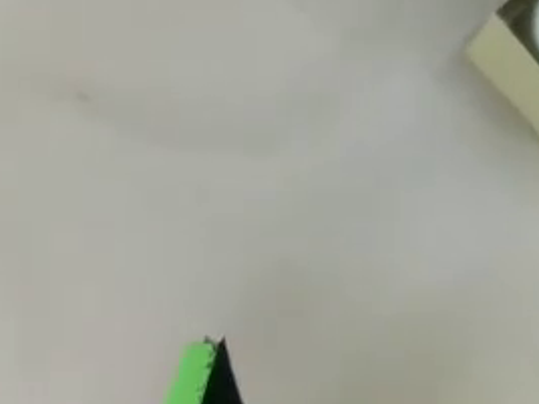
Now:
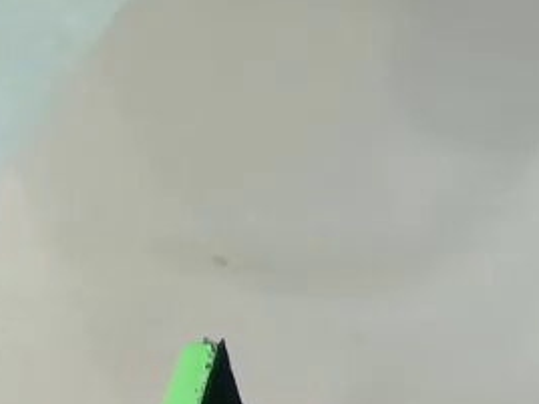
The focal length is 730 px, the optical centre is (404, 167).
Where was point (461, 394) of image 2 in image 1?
[283, 265]
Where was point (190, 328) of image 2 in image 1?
[49, 158]
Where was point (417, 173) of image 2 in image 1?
[284, 53]
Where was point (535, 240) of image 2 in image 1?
[379, 139]
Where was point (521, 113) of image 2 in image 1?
[395, 18]
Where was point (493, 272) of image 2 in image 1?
[334, 160]
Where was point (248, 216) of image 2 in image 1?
[121, 60]
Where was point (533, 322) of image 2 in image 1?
[361, 214]
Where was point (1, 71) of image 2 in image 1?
out of view
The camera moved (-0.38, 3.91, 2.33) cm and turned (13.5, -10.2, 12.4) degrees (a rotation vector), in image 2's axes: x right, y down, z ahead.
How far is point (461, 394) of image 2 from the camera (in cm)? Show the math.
In image 1: (283, 265)
Lens distortion: too large to triangulate
Depth ≈ 37.8 cm
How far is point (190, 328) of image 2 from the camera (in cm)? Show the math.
In image 1: (49, 158)
Lens distortion: too large to triangulate
Depth ≈ 40.8 cm
